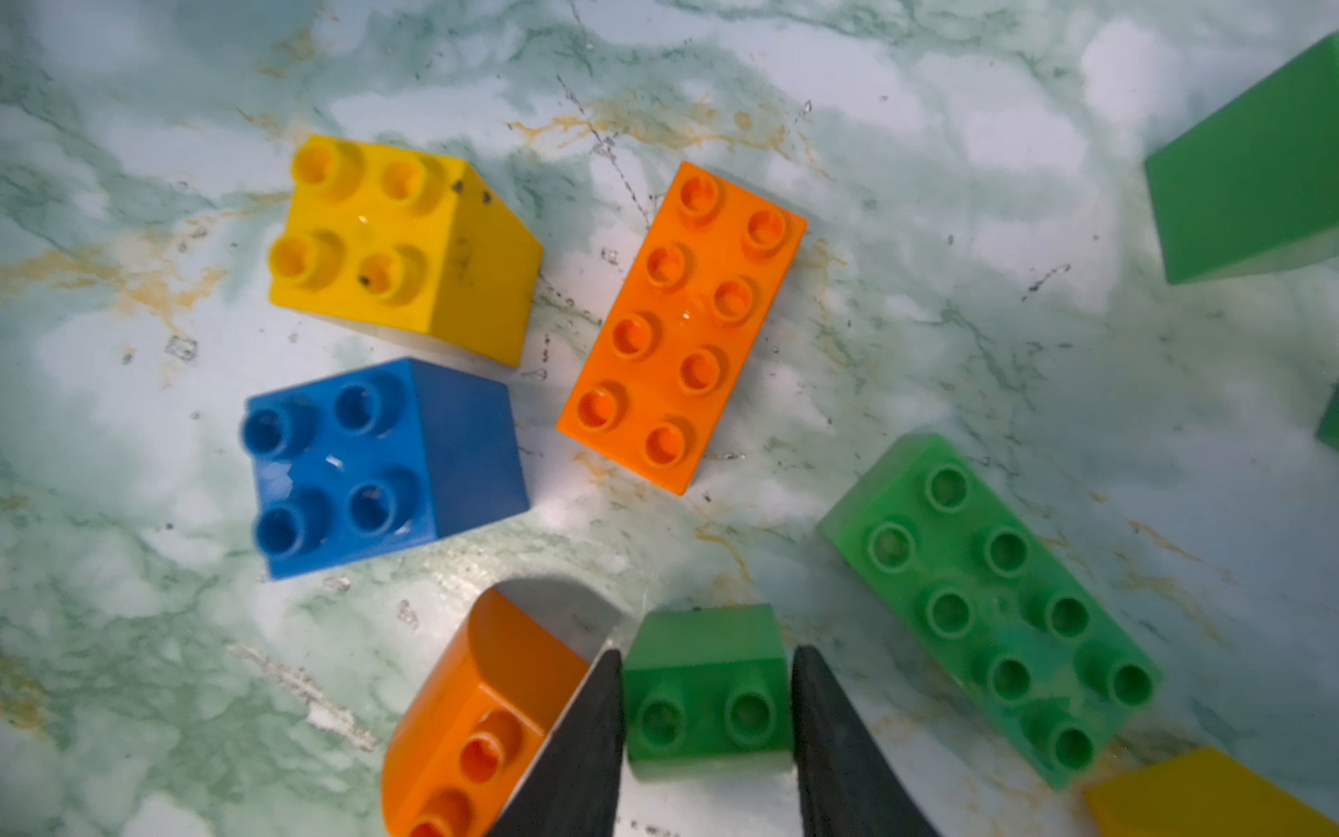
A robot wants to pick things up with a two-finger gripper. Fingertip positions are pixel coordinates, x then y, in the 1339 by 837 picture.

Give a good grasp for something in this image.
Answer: [[591, 289], [784, 389]]

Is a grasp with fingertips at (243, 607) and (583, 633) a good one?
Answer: No

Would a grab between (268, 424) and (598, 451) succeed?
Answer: Yes

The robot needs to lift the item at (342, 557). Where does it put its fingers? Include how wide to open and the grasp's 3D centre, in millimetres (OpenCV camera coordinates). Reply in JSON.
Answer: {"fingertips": [[317, 370], [548, 377]], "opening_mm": 57, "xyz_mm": [-63, -8, 112]}

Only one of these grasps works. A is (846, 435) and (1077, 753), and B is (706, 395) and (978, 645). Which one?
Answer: A

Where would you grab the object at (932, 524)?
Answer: [[877, 674], [1042, 502]]

